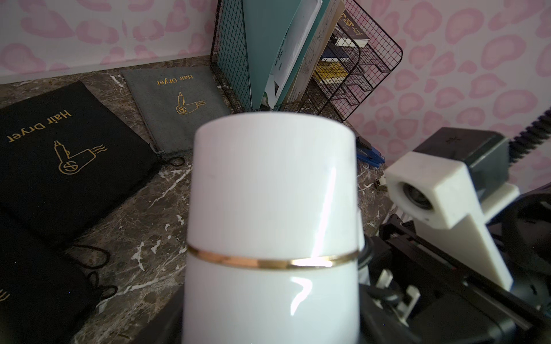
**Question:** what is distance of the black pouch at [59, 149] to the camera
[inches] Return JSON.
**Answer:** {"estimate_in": 13.0}

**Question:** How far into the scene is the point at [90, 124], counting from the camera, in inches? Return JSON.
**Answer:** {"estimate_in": 14.4}

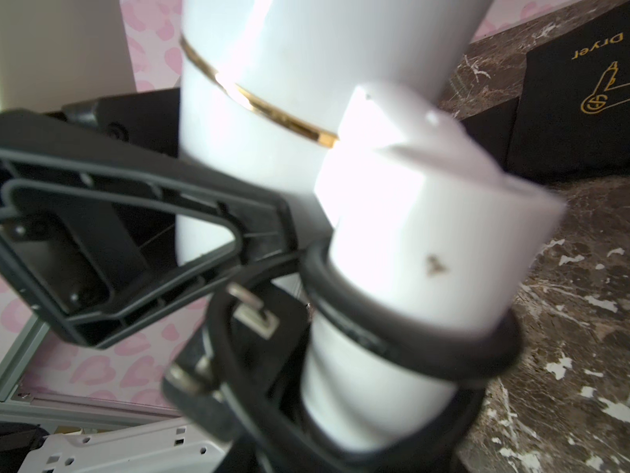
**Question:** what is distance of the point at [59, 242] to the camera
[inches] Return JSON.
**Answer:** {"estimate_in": 2.9}

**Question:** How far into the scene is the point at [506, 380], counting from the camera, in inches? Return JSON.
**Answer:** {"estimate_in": 10.2}

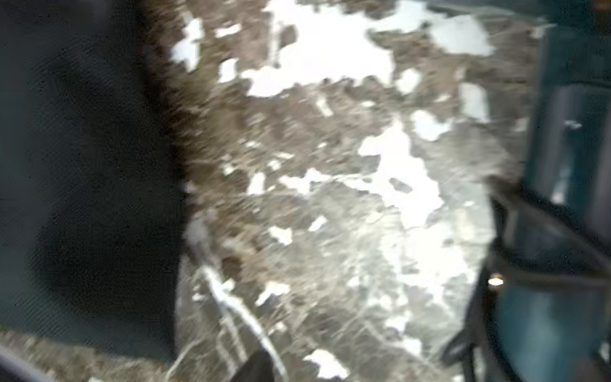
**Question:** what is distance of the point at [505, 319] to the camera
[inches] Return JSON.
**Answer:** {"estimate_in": 5.2}

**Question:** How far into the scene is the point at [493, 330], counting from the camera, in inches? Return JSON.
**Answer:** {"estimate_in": 5.4}

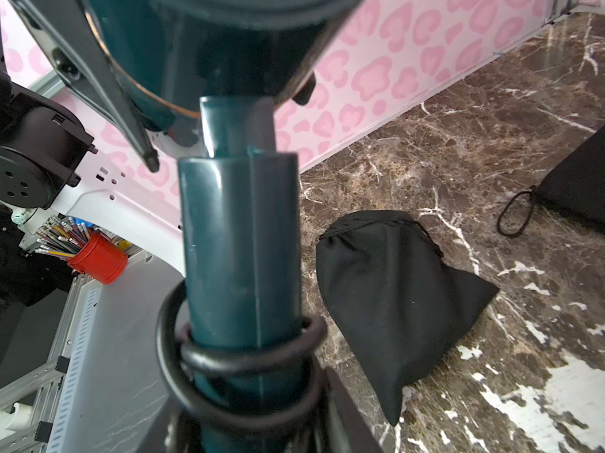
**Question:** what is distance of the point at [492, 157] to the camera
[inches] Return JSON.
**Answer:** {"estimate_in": 20.3}

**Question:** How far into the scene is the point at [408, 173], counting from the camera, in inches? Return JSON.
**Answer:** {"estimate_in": 22.0}

